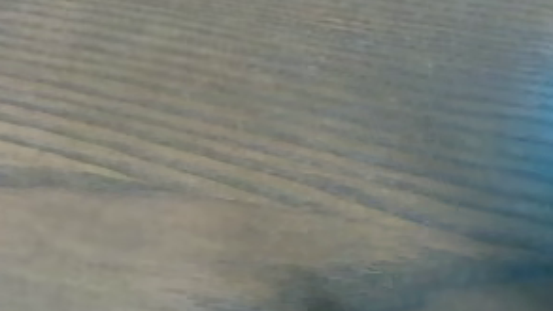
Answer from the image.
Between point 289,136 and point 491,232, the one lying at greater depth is point 289,136.
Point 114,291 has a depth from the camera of 8.0 inches.
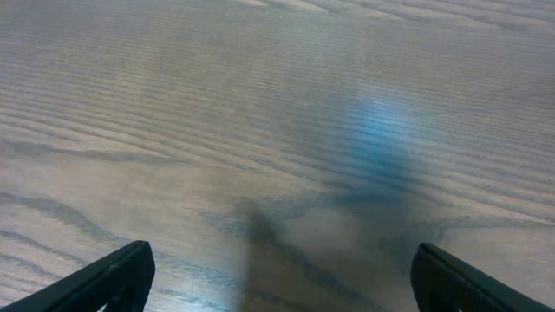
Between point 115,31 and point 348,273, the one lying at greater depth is point 115,31.
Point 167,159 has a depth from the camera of 8.3 inches.
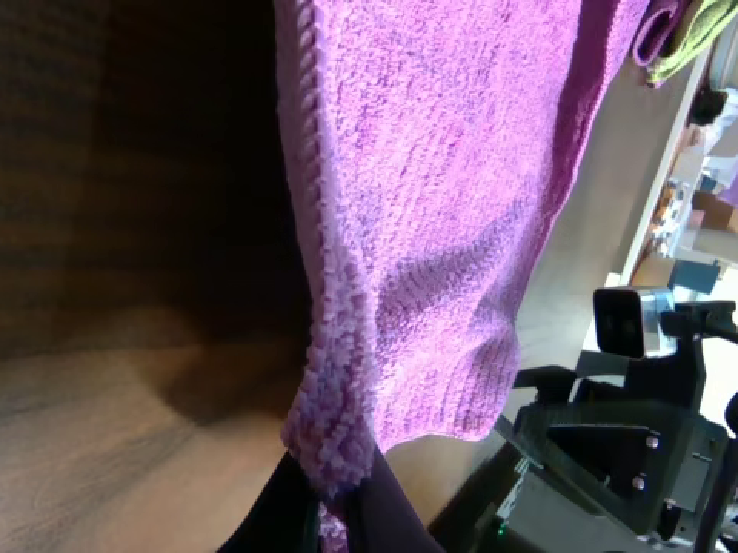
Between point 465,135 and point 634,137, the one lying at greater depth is point 634,137.
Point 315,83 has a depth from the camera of 3.9 inches.
